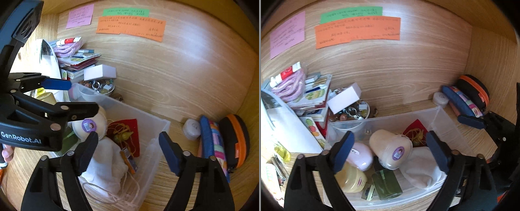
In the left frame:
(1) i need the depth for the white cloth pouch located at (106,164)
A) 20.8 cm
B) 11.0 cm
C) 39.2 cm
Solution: B) 11.0 cm
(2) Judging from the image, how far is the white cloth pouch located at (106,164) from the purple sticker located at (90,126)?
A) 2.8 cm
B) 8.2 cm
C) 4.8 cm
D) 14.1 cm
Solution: B) 8.2 cm
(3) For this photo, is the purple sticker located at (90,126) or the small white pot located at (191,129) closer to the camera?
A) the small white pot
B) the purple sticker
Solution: B) the purple sticker
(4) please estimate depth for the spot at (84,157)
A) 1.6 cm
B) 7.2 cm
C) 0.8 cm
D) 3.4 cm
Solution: B) 7.2 cm
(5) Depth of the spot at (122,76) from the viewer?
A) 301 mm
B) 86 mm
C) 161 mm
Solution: A) 301 mm
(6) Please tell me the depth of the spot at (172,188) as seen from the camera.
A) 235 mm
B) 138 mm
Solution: B) 138 mm
